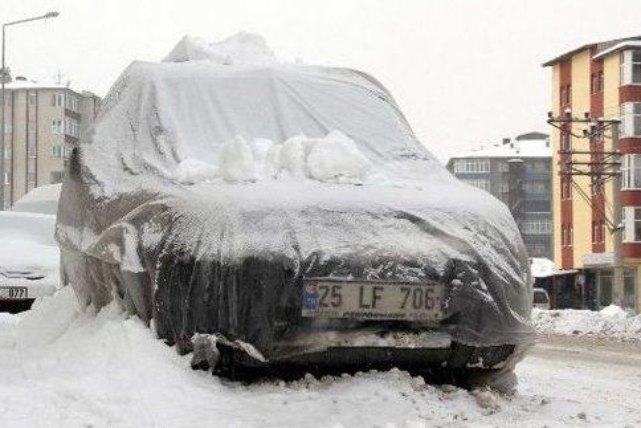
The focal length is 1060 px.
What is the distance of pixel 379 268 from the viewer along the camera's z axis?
4.72 m

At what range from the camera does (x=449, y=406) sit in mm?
4683

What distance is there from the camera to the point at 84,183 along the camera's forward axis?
6.06 metres

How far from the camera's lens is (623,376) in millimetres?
8996

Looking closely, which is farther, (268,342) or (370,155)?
(370,155)

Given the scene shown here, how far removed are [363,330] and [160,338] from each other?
94 centimetres

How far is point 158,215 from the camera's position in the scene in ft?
16.5

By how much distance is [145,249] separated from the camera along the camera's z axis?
16.3 ft

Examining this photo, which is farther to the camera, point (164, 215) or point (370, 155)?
point (370, 155)

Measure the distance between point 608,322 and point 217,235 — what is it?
16.8 metres

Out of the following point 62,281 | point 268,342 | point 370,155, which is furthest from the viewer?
point 62,281

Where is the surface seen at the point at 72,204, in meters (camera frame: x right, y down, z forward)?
(-1.48, -0.06, 6.34)

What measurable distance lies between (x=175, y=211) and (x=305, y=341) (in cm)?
88

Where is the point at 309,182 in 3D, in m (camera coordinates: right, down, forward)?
(-0.05, -0.15, 5.14)

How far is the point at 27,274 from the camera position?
1050 cm

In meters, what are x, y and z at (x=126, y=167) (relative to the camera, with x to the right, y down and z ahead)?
(-1.06, -0.25, 5.82)

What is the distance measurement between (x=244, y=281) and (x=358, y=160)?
1055 mm

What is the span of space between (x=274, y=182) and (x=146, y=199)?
2.22ft

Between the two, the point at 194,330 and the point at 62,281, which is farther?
the point at 62,281

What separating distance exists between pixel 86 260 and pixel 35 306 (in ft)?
4.39

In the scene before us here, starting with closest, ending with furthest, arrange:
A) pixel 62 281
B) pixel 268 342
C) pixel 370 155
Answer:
pixel 268 342 < pixel 370 155 < pixel 62 281

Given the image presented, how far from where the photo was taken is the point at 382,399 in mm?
4547

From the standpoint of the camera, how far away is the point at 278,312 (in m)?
4.62
